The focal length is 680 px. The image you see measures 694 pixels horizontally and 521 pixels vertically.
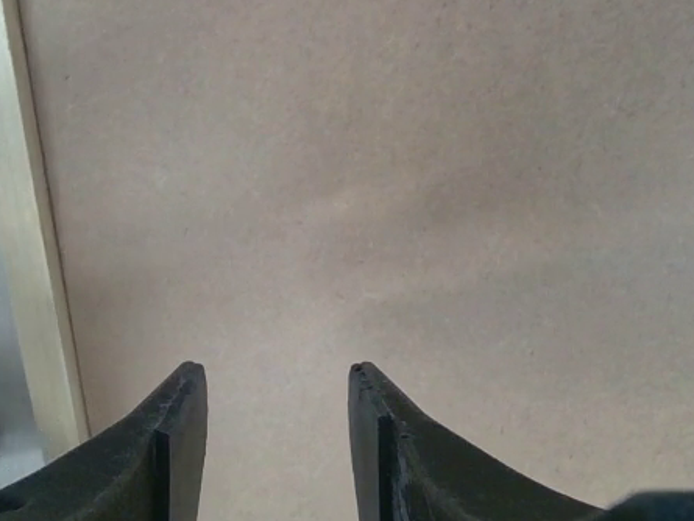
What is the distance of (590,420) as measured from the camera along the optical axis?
0.658 feet

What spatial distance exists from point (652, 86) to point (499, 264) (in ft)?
0.181

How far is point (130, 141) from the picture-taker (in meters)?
0.190

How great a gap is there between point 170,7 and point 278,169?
5.0cm

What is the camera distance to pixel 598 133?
0.173 metres

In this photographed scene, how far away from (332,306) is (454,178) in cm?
5.0

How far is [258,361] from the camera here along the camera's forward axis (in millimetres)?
208

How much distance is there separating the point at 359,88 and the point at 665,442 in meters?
0.133

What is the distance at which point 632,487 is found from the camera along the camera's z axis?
0.207 meters

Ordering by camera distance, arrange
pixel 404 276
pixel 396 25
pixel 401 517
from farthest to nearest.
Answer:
pixel 404 276
pixel 396 25
pixel 401 517

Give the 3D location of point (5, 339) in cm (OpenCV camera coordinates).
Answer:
(-11.7, 2.7, 22.0)

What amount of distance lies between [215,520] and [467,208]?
140 mm

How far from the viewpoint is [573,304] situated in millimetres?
189

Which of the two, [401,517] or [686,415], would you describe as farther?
[686,415]

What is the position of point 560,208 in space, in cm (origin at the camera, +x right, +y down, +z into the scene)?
(5.4, -1.3, 18.0)

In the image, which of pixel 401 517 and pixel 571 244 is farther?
pixel 571 244

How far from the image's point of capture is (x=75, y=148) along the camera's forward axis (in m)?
0.193

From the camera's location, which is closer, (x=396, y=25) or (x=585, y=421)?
(x=396, y=25)

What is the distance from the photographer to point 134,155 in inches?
7.52

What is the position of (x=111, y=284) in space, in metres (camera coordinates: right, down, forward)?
(-0.074, 0.007, 0.206)

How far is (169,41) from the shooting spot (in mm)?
179

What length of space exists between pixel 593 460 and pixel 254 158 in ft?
0.438

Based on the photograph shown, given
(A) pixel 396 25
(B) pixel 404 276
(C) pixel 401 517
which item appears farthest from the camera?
(B) pixel 404 276
